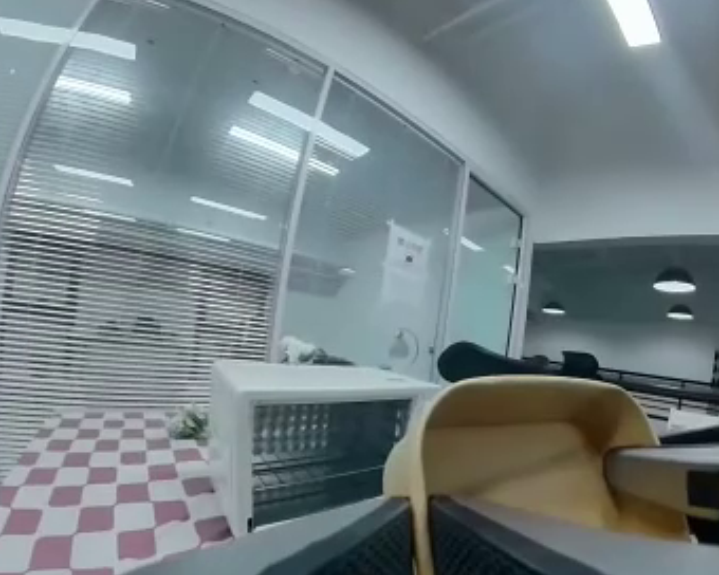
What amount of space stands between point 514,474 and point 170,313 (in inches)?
48.34

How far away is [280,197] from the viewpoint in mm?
1343

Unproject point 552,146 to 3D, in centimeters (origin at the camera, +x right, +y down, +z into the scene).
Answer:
(171.3, -135.4, 252.5)

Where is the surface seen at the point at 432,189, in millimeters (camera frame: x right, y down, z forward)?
(424, -599, 1865)

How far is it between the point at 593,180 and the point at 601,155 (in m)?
0.241

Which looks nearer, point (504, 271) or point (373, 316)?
point (373, 316)

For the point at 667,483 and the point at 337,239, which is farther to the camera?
the point at 337,239

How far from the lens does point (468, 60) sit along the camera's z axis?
6.874 feet

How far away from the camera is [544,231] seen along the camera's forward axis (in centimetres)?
244.4

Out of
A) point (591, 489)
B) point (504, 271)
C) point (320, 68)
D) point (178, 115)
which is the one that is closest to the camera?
point (591, 489)

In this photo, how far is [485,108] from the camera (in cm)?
218.2

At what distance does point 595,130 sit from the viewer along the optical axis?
2.196 metres

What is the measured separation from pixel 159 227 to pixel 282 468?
925 mm

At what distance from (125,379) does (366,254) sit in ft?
3.753

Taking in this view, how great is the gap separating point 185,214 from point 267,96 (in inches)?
24.56

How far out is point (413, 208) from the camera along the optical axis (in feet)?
5.809

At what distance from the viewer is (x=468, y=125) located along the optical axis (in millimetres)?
2058

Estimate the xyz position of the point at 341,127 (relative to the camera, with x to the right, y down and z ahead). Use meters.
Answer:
(-0.101, -0.780, 1.517)

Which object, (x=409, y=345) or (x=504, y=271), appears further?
(x=504, y=271)

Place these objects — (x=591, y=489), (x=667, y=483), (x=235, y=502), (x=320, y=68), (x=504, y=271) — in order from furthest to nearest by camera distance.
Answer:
(x=504, y=271) → (x=320, y=68) → (x=235, y=502) → (x=591, y=489) → (x=667, y=483)

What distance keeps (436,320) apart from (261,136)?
1.343m

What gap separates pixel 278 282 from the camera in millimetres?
1321

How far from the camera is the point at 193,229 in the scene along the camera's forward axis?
1152mm
